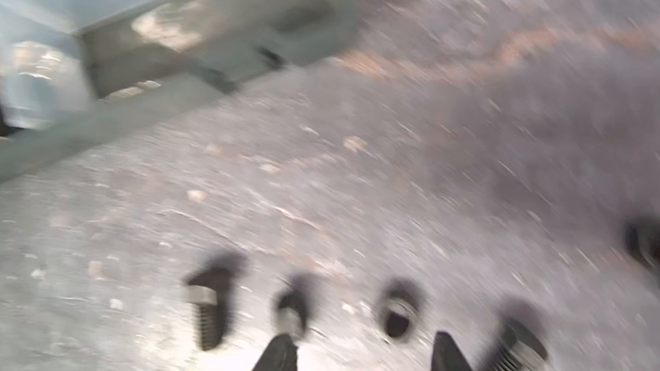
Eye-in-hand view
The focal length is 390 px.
Q1. In Hebrew reading order, which of the black nut at (398,307) or the black screw at (512,349) would be read first?
A1. the black screw

Q2. For a viewer looking at a mirror reflection of this photo, which item sits on the left-hand side, the black screw at (512,349) or the black nut at (398,307)?
A2. the black screw

